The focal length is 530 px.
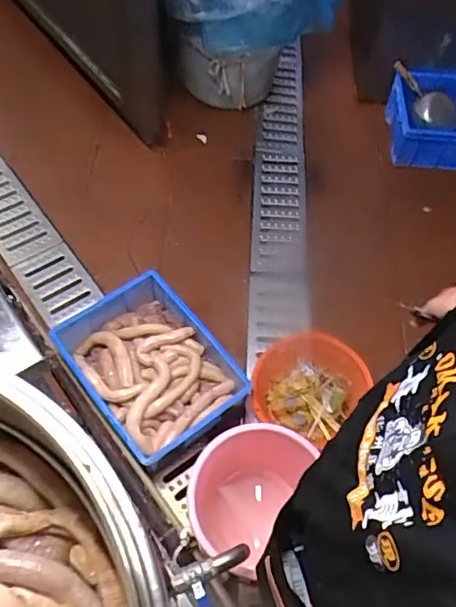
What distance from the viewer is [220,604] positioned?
3.988ft

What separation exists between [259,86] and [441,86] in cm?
80.6

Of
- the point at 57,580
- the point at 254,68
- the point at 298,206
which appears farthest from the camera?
the point at 254,68

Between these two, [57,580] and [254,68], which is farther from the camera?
[254,68]

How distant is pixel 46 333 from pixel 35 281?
272 mm

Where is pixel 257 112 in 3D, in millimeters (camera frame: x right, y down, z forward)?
(139, -900, 2497)

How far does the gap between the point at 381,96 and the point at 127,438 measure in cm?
210.4

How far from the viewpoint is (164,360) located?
1.515 m

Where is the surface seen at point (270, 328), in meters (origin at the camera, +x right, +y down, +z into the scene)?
(0.139, 0.082, 1.712)

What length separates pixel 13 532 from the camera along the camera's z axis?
1.806 ft

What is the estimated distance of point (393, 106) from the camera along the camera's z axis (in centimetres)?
227.6

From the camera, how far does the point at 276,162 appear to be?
2.254 meters

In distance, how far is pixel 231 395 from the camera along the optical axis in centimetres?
149.5

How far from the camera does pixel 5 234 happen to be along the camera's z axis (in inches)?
75.12

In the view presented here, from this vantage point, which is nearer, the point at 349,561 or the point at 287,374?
the point at 349,561

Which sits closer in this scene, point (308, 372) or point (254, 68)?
point (308, 372)

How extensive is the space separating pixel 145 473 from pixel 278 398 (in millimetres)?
439

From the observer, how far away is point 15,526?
21.64 inches

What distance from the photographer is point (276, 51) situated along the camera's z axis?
252.6cm

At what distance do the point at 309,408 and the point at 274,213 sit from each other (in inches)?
31.94

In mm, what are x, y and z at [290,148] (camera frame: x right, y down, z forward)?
(276, -686, 2340)

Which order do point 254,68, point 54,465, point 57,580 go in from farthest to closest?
point 254,68, point 54,465, point 57,580

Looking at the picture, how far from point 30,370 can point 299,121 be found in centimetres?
201.3
